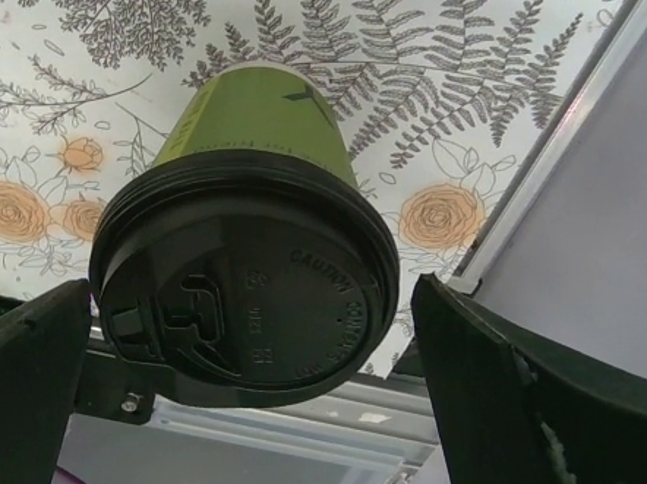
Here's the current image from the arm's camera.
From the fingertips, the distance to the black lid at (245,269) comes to 0.006 metres.
